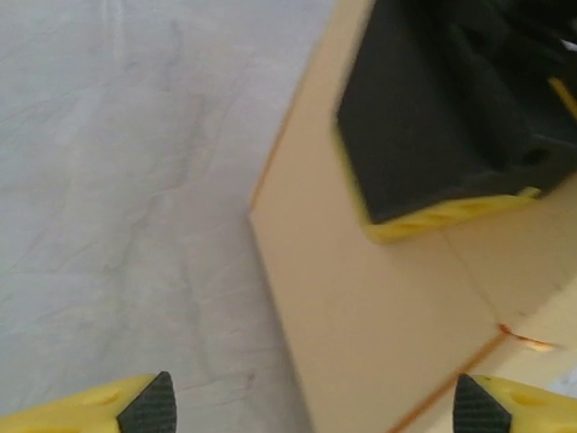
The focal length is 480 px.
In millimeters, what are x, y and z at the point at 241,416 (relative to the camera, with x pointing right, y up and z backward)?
(-19, -83, -196)

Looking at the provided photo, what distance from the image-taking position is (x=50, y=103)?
0.291 metres

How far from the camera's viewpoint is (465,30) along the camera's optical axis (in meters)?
0.099

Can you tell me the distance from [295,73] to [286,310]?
0.235m

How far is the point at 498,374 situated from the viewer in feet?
0.374

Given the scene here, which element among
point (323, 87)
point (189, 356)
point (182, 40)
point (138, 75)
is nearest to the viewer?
point (323, 87)

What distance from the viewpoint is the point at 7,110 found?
279 millimetres

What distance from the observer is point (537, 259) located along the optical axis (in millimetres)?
100

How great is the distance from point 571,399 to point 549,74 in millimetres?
63

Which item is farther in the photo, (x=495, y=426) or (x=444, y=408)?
(x=444, y=408)

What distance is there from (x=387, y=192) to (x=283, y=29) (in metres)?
0.351

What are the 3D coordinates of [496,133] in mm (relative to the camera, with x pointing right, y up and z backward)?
(40, 16, -89)

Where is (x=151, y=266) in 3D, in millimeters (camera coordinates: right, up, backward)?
(-66, -24, -233)

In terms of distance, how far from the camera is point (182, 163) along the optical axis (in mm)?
284

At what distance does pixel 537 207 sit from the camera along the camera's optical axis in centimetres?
10.1

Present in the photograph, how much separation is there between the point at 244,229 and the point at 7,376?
0.126 m

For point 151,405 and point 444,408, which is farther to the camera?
point 444,408

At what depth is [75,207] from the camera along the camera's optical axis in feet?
0.808

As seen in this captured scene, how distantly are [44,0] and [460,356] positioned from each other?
38.7 centimetres

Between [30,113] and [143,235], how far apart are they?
110 mm

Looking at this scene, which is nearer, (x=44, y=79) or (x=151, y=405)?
(x=151, y=405)

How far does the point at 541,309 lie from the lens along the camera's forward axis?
9.9cm

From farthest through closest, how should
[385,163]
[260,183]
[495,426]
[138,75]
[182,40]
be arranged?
[182,40] → [138,75] → [260,183] → [385,163] → [495,426]
